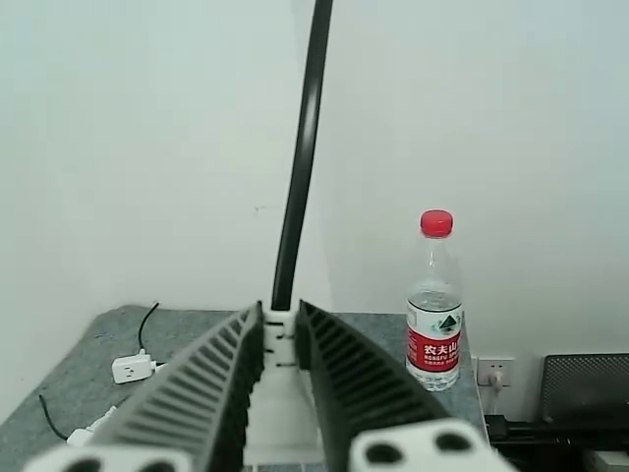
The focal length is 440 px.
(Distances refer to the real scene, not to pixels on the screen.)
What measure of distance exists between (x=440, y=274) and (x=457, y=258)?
0.182 meters

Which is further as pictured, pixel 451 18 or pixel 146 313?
pixel 146 313

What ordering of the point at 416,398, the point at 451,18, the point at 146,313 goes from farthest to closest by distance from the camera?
the point at 146,313 > the point at 451,18 > the point at 416,398

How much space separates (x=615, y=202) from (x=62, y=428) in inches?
29.13

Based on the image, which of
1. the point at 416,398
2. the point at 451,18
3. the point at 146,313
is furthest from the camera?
the point at 146,313

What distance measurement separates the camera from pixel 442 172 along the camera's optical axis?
22.78 inches

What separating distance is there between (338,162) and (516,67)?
9.21 inches

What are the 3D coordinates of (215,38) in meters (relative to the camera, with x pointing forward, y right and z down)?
(0.516, -0.111, -0.232)

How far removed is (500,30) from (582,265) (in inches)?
13.47

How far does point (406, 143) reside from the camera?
564mm

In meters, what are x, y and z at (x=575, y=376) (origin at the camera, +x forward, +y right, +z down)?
(0.693, 0.411, 0.214)

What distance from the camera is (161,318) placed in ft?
2.228

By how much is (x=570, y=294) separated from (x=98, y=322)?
705mm

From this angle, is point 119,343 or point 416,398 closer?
point 416,398

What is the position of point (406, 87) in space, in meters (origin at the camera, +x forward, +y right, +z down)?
(0.531, 0.113, -0.181)

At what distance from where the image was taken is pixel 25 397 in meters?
0.584

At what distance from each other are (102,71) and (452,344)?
1.723 feet

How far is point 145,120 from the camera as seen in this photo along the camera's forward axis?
0.572 m

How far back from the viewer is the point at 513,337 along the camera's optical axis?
70.0cm

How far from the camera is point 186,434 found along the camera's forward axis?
0.078m

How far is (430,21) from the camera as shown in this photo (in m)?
0.497

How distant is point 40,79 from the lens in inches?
21.88
